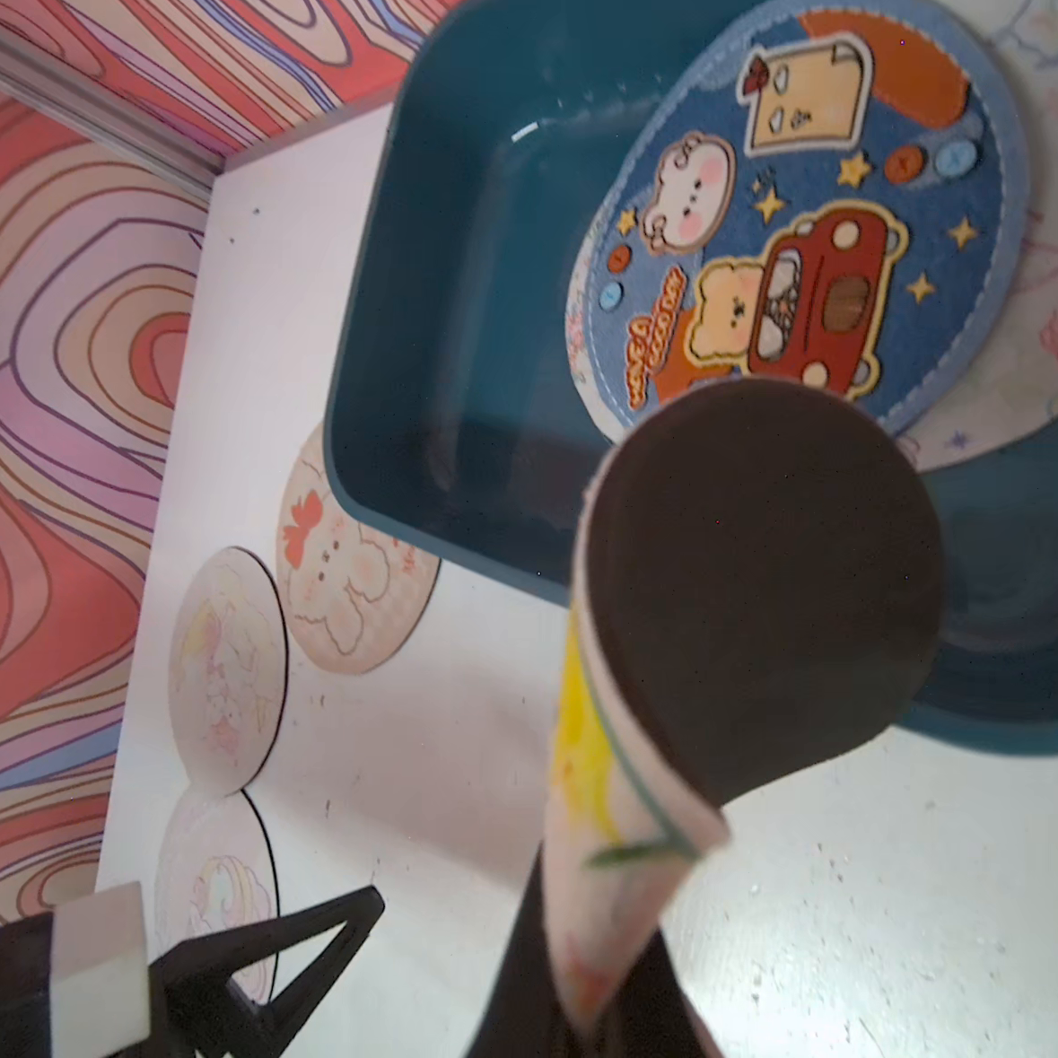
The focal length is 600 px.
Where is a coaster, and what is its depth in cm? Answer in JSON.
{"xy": [805, 237], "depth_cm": 23.9}
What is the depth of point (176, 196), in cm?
62.2
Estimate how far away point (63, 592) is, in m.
0.573
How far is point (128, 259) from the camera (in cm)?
59.5
